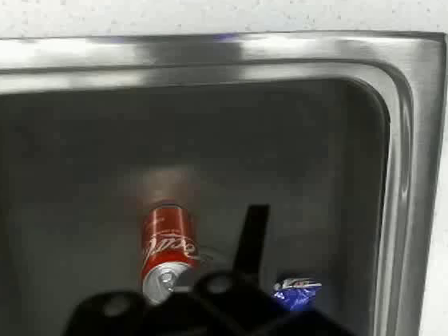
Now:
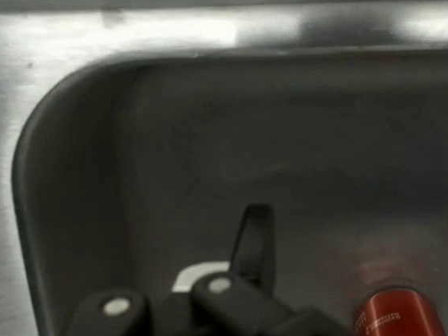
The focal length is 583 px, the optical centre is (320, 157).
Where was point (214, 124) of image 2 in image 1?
[43, 115]
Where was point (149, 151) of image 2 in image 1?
[3, 132]
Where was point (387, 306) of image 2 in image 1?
[160, 216]
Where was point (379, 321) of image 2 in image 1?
[155, 224]
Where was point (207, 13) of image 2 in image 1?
[27, 77]
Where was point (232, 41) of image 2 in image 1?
[40, 88]
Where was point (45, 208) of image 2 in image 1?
out of view
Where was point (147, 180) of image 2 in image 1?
[3, 150]
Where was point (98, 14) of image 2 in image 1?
out of view
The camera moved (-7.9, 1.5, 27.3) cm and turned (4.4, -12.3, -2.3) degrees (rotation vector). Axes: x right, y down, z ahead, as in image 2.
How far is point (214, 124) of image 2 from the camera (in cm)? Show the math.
Same point in image 1: (43, 115)
Lens distortion: small
Without the rotation = (43, 115) rotated by (-4.4, 12.3, 2.3) degrees = (186, 154)
Shift in y = 154 - 124 = 30 px
Pixels from centre = 154 - 157 = -3 px
Depth = (focal length × move down - pixels from centre × move ahead) / shift = (583 × 1.5 - (-3) × 27.3) / 30 = (874.5 - (-81.9)) / 30 = 956.4 / 30 = 31.9 cm
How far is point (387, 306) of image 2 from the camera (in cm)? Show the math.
Same point in image 1: (160, 216)
Lens distortion: small
Without the rotation = (160, 216) rotated by (-4.4, 12.3, 2.3) degrees = (285, 255)
Shift in x = 285 - 387 = -102 px
Pixels from centre = 285 - 320 = -35 px
Depth = (focal length × move right - pixels from centre × move ahead) / shift = (583 × (-7.9) - (-35) × 27.3) / (-102) = (-4605.7 - (-955.5)) / (-102) = -3650.2 / (-102) = 35.8 cm
